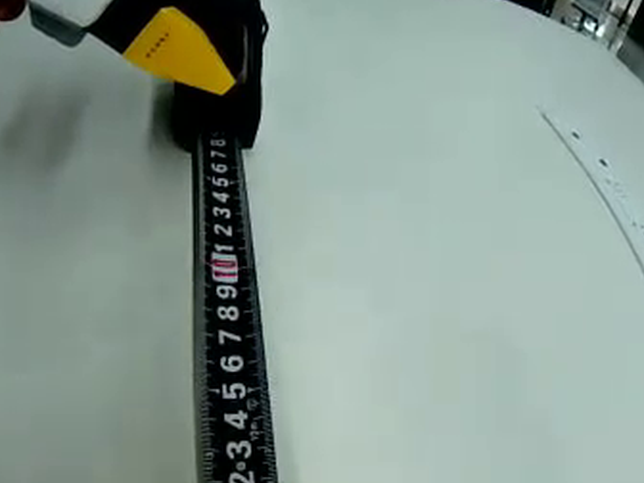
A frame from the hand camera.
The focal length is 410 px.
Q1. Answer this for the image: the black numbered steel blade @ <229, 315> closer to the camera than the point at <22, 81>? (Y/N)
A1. Y

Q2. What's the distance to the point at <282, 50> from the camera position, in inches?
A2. 11.8

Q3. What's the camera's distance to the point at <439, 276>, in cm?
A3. 18.5

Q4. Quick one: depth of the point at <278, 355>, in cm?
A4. 14.8

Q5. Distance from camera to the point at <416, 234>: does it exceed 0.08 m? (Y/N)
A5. Y

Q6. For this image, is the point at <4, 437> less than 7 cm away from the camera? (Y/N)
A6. N

